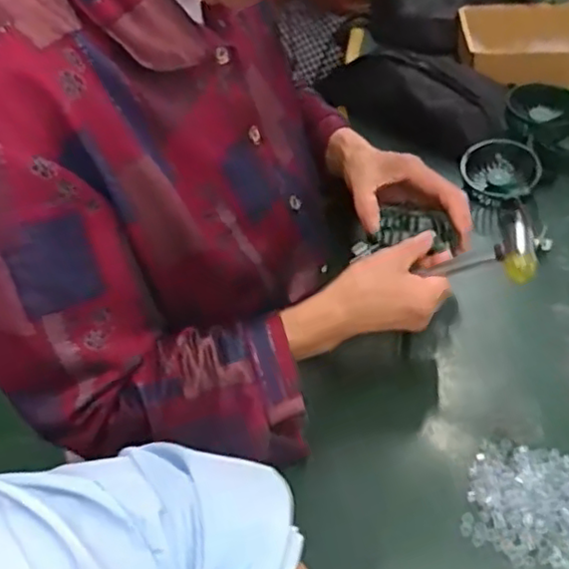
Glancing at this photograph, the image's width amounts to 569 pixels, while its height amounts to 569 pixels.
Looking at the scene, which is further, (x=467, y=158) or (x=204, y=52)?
(x=467, y=158)

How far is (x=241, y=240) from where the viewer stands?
1.954 ft

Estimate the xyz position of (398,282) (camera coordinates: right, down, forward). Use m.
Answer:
(0.094, -0.001, 0.542)

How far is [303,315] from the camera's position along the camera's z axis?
543mm

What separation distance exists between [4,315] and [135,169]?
134mm

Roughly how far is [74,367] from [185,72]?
0.230 metres

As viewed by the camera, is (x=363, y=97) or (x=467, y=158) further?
(x=363, y=97)

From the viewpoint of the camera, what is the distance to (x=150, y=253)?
1.734 ft

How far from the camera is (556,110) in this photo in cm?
83.4

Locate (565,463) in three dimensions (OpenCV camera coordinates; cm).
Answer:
(22.5, 14.3, 50.1)

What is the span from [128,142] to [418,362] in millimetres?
301

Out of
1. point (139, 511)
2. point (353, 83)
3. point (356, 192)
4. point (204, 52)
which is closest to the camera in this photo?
point (139, 511)

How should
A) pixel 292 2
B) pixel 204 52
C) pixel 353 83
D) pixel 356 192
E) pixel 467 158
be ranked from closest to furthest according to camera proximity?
pixel 204 52 → pixel 356 192 → pixel 467 158 → pixel 353 83 → pixel 292 2

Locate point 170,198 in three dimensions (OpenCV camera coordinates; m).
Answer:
(-0.083, -0.062, 0.517)

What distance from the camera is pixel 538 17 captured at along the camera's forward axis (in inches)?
41.13

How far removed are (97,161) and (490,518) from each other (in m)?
0.377

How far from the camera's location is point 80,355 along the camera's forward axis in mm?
491

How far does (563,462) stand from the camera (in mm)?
501

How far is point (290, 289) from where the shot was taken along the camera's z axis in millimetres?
642

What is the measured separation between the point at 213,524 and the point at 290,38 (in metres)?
1.198

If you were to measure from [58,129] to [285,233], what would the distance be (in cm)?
24.9

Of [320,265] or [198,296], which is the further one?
[320,265]

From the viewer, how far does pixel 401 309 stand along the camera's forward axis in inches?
21.34
